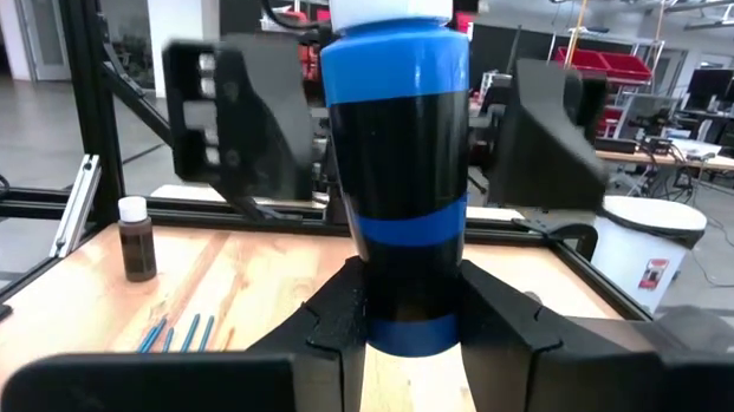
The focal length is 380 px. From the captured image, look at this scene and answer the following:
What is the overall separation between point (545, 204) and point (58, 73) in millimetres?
6717

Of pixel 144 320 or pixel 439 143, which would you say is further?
pixel 144 320

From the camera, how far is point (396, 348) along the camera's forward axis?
3.85 inches

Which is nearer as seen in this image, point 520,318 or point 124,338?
point 520,318

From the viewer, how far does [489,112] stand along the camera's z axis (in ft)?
0.51

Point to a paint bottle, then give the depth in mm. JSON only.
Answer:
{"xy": [398, 149], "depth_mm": 83}

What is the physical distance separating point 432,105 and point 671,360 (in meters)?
0.06

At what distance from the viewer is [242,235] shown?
1.953 ft

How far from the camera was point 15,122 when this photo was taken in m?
4.08

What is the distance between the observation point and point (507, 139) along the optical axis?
0.13m

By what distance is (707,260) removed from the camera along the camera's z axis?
2735mm

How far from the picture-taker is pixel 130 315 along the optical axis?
399mm

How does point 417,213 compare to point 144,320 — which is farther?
point 144,320

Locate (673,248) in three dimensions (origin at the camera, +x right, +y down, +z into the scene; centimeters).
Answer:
(138.5, 19.2, 168.8)

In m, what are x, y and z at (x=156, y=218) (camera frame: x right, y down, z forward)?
(-0.328, 0.020, 0.595)

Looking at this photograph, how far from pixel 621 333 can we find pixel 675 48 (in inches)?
233.18

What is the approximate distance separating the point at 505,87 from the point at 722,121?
19.287 feet

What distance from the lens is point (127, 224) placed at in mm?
430
